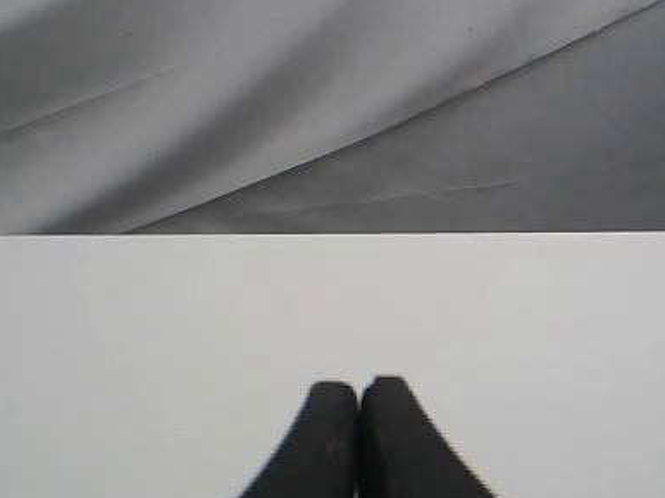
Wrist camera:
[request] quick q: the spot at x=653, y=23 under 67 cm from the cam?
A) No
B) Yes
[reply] A
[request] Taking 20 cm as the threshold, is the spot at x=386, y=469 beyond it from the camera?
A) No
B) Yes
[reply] A
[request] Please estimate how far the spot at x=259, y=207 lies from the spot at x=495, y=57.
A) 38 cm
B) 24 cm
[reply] A
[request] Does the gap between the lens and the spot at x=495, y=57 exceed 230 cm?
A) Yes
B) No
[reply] B
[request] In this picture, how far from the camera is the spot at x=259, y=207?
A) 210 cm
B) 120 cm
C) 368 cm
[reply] B
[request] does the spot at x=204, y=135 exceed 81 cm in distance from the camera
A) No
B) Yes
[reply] B
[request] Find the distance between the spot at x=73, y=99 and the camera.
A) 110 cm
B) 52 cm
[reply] A
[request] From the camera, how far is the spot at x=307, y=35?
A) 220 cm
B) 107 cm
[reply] B
